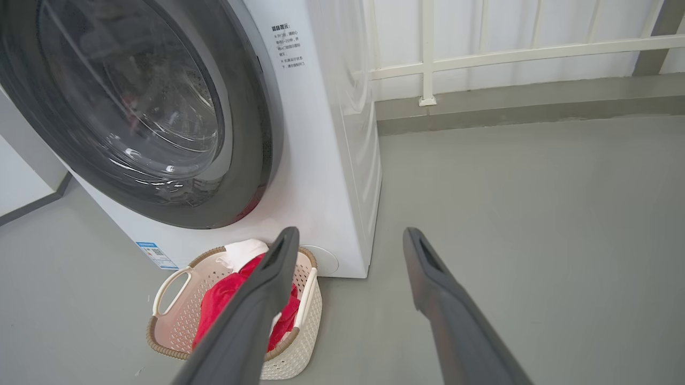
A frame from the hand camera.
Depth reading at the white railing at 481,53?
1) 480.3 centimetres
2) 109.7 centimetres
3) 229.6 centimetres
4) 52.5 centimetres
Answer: 2
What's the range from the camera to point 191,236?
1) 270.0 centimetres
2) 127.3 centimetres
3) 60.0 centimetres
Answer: 3
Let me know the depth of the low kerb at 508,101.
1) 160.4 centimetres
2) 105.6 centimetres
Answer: 2
